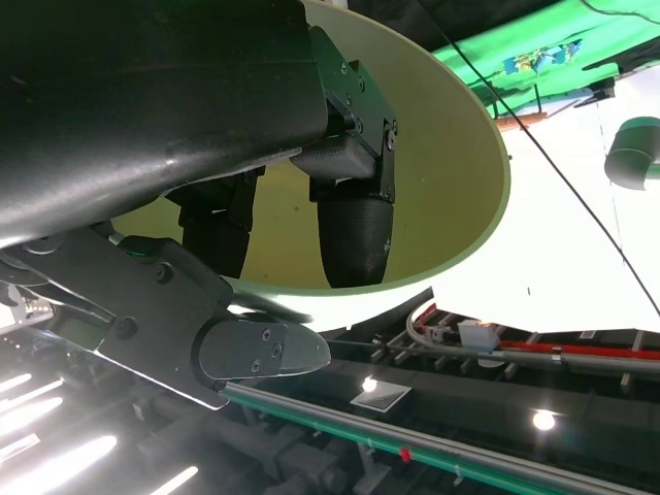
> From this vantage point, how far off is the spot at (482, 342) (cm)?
337.3 centimetres
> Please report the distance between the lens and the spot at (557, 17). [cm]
58.6 centimetres
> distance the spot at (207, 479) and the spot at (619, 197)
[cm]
323.3 centimetres
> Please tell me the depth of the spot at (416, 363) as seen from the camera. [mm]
3681 millimetres
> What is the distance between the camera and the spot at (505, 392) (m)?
2.574 metres
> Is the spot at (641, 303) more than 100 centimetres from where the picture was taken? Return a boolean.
true
